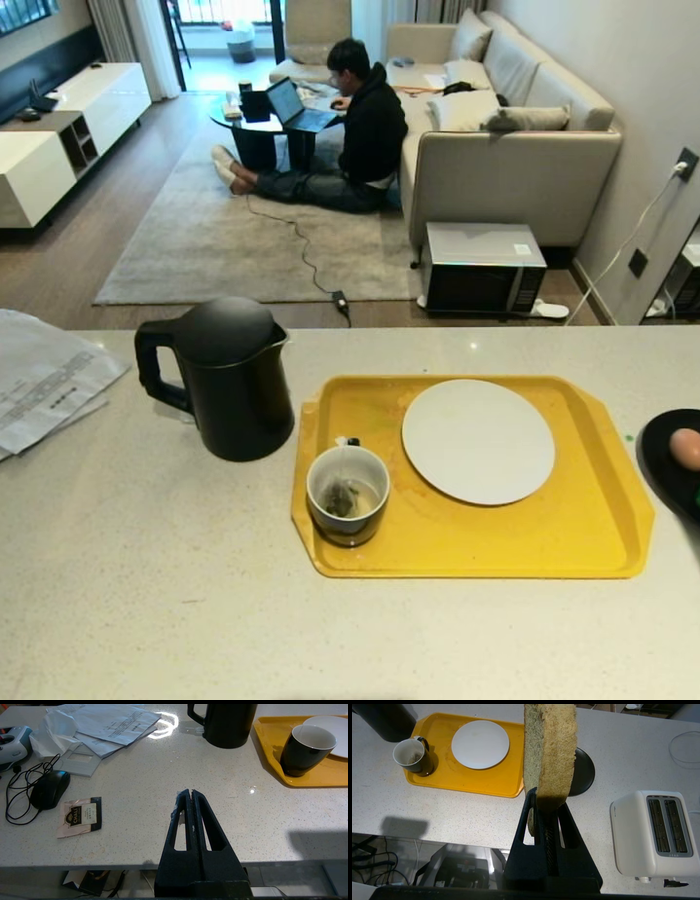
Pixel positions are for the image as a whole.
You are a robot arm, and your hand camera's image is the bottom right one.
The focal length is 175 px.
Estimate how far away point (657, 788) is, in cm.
64.4
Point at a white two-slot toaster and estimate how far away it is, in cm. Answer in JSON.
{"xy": [651, 832], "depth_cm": 42.1}
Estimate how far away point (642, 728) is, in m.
0.724
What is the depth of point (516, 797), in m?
0.599
